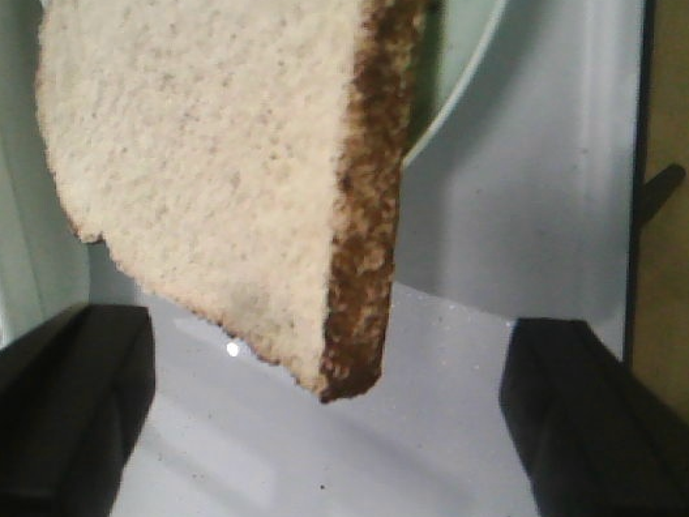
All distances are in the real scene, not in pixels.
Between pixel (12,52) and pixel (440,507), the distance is 202 mm.
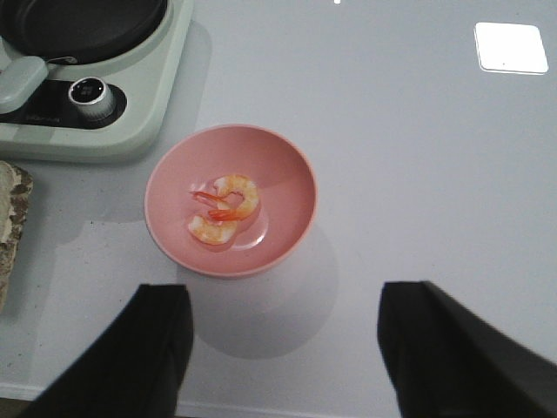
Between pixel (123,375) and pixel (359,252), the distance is 304 mm.
